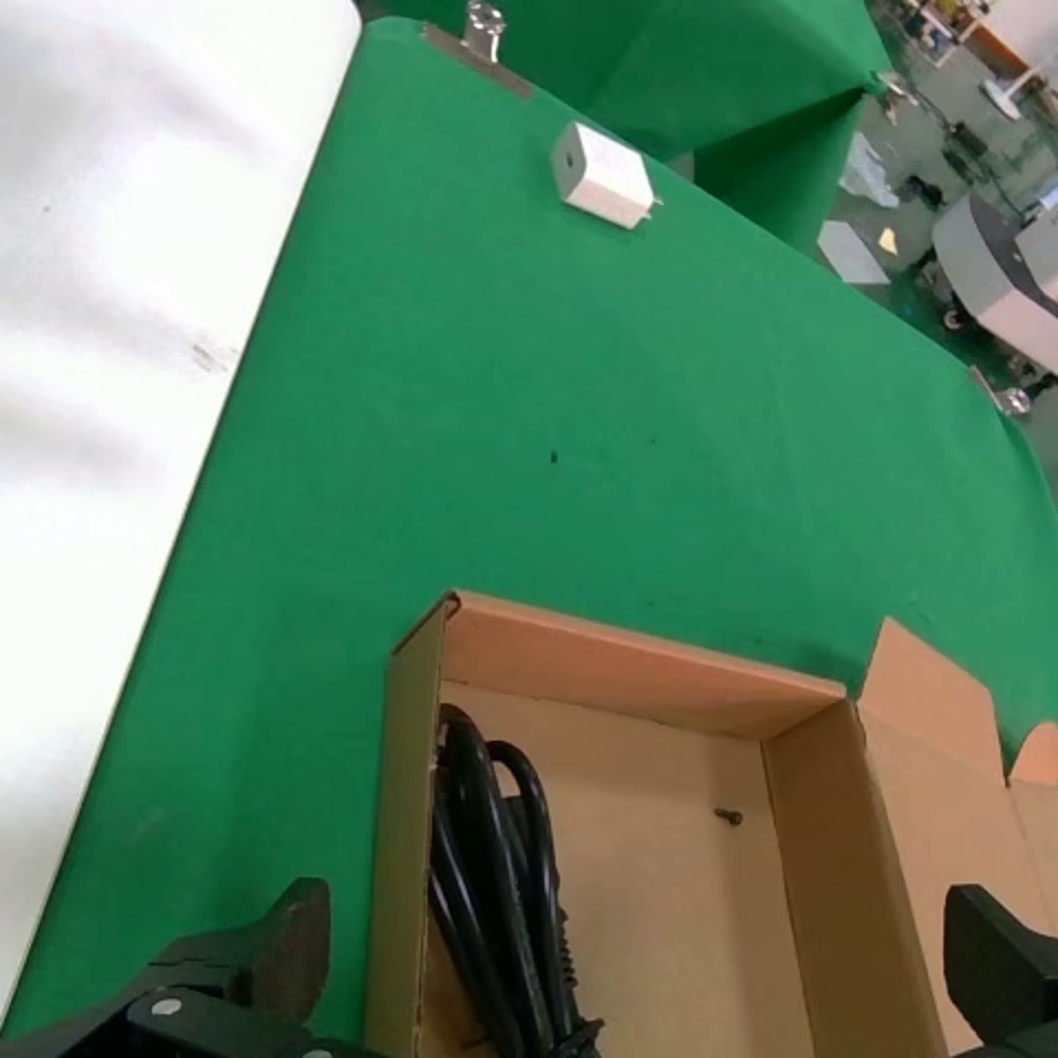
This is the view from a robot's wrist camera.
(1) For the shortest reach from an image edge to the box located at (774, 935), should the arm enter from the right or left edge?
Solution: right
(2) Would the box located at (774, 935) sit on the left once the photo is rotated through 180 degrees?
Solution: yes
